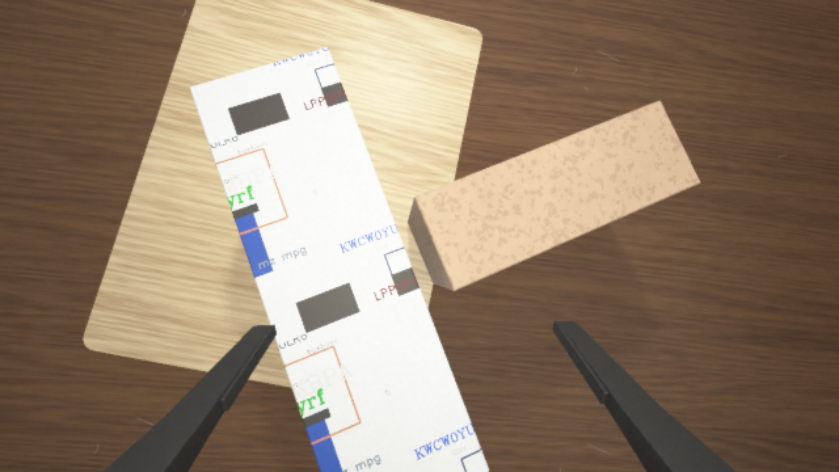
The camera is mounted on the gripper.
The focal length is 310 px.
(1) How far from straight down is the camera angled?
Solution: 8 degrees
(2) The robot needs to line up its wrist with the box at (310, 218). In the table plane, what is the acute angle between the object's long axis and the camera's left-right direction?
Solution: 69 degrees
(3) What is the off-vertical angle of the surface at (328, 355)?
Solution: 90 degrees
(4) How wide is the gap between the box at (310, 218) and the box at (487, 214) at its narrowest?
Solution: 1.6 centimeters
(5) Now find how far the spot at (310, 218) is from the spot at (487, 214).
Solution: 9.3 centimeters
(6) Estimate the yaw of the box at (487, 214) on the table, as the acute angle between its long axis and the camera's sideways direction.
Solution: 23 degrees
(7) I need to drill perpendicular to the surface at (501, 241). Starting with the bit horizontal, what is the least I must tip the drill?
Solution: 90 degrees
